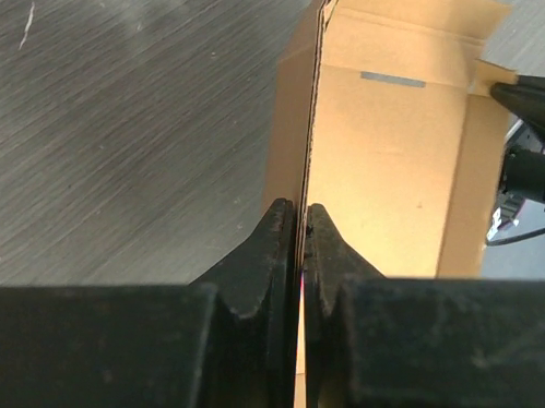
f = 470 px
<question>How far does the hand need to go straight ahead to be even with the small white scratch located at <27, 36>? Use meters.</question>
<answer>I'd say 0.128 meters.</answer>
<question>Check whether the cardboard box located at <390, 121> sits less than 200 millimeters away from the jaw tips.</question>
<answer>yes</answer>
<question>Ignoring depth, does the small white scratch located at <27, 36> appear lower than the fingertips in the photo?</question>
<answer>No.</answer>
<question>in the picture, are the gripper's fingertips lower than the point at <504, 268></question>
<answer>No.</answer>
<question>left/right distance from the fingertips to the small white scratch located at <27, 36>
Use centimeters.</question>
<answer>14.6 centimeters left to line up with the small white scratch located at <27, 36>.</answer>
